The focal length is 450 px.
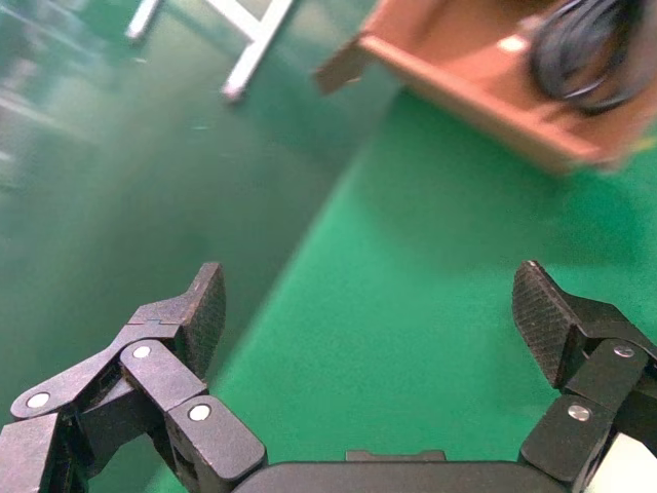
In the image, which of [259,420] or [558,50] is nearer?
[558,50]

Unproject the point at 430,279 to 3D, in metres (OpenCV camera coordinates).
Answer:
(0.071, 0.023, 0.307)

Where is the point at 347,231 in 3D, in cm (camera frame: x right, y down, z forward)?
(1.5, -1.1, 34.8)

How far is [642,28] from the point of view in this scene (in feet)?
0.791

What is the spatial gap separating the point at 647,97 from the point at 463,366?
0.193m

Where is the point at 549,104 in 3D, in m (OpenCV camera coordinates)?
(0.138, -0.089, 0.274)

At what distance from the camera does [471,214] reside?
300mm

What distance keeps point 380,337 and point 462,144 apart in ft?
0.487

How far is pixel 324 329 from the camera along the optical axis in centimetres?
34.5

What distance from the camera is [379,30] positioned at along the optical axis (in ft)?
1.010

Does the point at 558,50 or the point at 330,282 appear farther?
the point at 330,282

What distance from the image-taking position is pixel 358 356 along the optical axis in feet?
1.070

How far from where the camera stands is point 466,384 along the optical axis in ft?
0.924

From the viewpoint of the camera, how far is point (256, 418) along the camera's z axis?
370 mm

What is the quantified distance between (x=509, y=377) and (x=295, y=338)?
165 millimetres

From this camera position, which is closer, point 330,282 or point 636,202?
point 636,202

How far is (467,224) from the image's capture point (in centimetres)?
30.0

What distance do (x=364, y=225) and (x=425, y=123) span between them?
0.286 ft

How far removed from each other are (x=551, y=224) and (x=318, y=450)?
22.6cm

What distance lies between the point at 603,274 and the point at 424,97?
17.1 centimetres

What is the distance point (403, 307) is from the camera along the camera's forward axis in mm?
313
